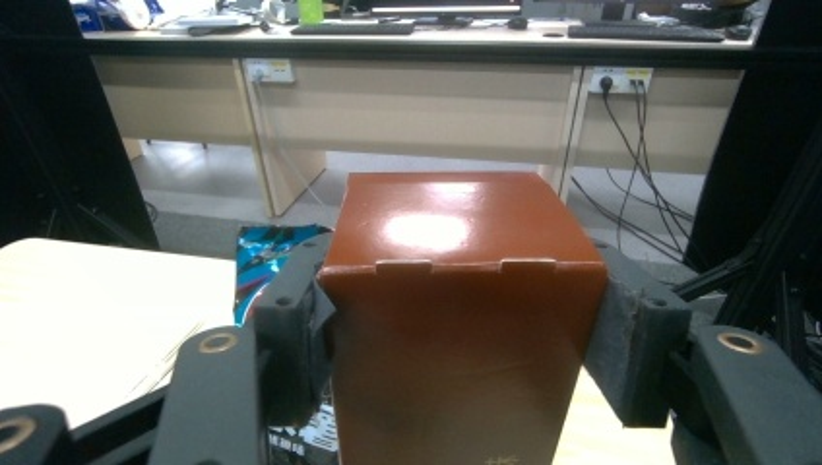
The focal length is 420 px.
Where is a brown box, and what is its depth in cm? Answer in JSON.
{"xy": [464, 270], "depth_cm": 7.7}
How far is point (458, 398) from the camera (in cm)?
9.3
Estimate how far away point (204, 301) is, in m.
0.464
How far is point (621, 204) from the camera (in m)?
1.904
